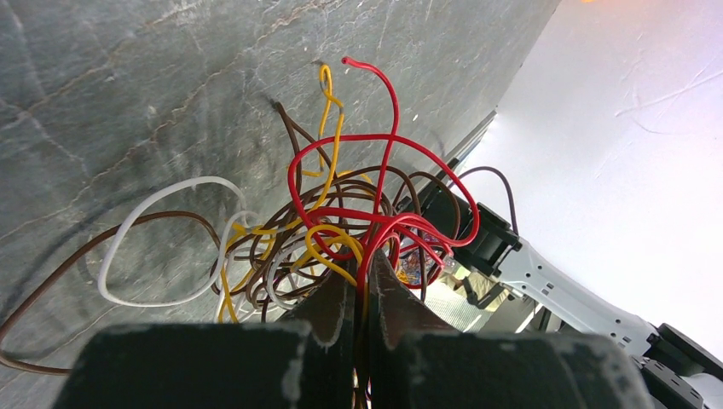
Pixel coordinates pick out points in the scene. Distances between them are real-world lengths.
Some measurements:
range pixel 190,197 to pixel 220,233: 0.032 meters
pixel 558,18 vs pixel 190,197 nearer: pixel 190,197
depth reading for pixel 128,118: 0.084 meters
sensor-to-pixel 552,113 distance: 0.700 meters
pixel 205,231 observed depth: 0.138 meters
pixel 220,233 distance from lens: 0.148 meters
